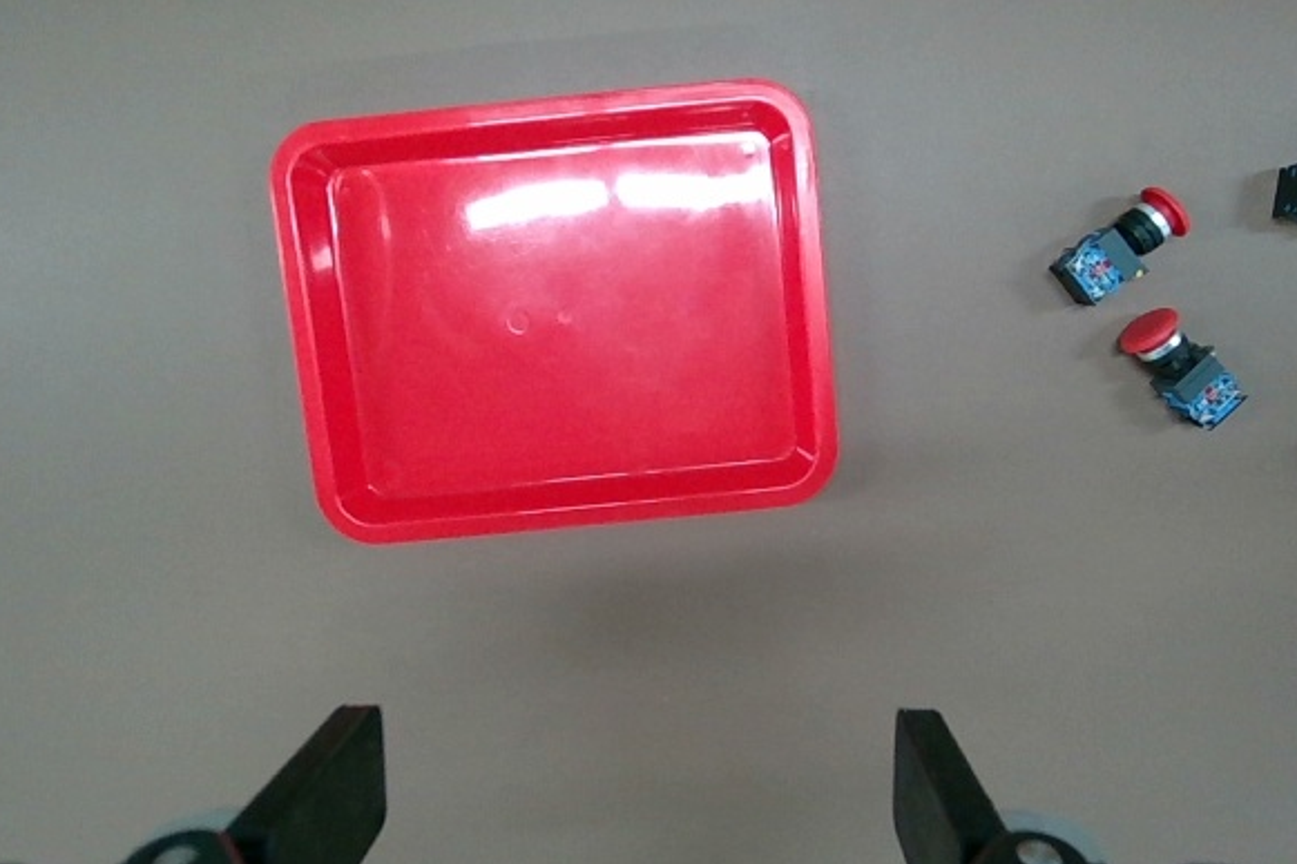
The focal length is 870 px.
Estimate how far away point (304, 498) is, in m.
0.574
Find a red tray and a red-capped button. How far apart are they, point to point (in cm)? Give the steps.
Red tray: pixel (559, 311), depth ≈ 56.0 cm
Red-capped button: pixel (1148, 333), depth ≈ 54.5 cm
Gap in the image plane ≈ 37.5 cm
Depth gap = 56.0 - 54.5 = 1.5 cm
Straight-line distance = √(gap in the image plane² + depth gap²) = √(37.5² + 1.5²) = 37.5 cm
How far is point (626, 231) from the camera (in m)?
0.555
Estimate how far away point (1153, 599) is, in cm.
58.9
